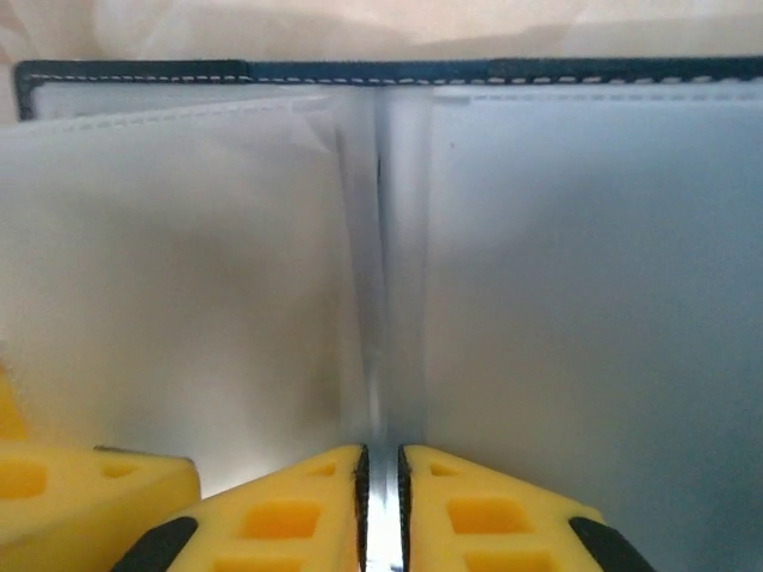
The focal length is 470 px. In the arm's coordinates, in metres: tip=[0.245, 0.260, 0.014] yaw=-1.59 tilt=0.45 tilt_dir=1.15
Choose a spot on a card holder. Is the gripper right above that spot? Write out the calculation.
Card holder: at (131, 72)
Spot straight below the gripper: (384, 468)
Error right in the image ≈ -0.051 m
Error up in the image ≈ 0.076 m
Image right, in the arm's axes = (cos(yaw), sin(yaw)) = (cos(-1.59), sin(-1.59)) = (-0.019, -1.000)
Image up, in the arm's axes = (-sin(yaw), cos(yaw)) = (1.000, -0.019)
Move = error right * image right + error up * image up = -0.051 * (-0.019, -1.000) + 0.076 * (1.000, -0.019) = (0.077, 0.050) m
New position = tip + move = (0.245, 0.260) + (0.077, 0.050) = (0.322, 0.310) m
Distance to move = sqrt(0.077^2 + 0.050^2) = 0.092 m
Lined up (within 0.02 m)? 0.092 >= 0.02, so no
